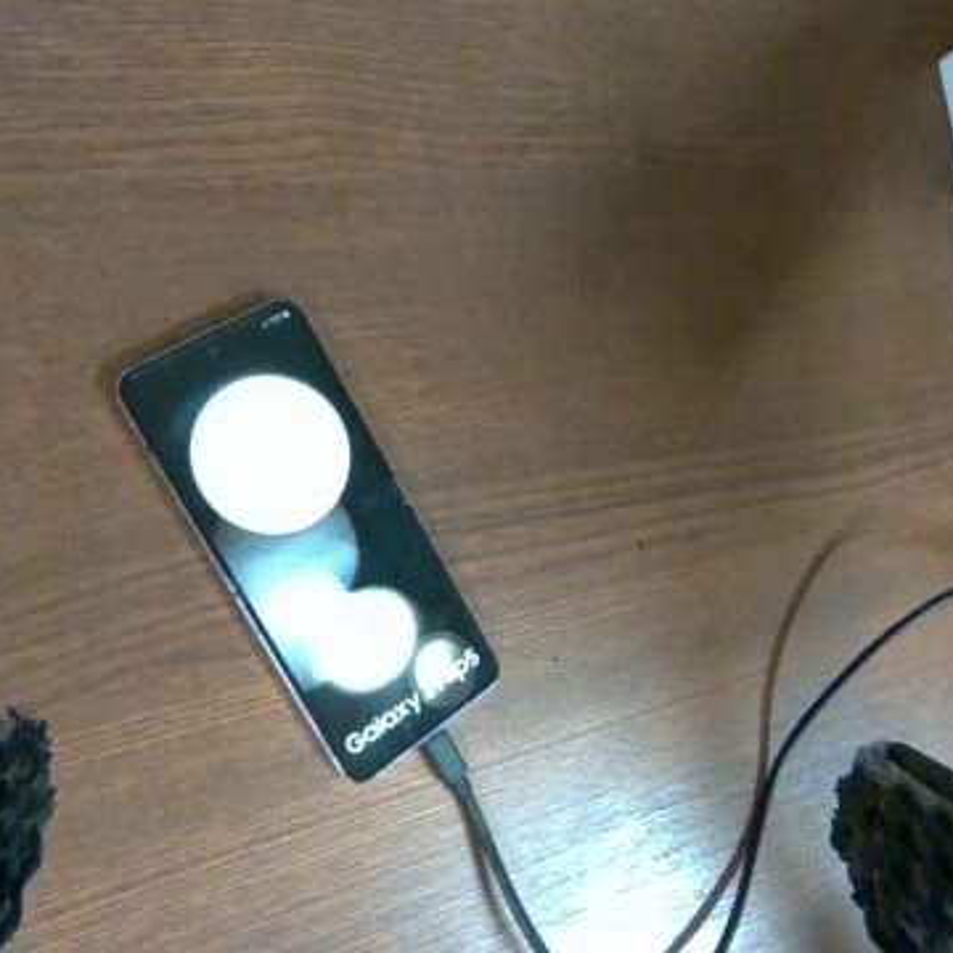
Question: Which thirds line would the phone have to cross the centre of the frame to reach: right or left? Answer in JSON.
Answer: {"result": "right"}

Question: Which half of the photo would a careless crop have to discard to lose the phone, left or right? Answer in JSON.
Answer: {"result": "left"}

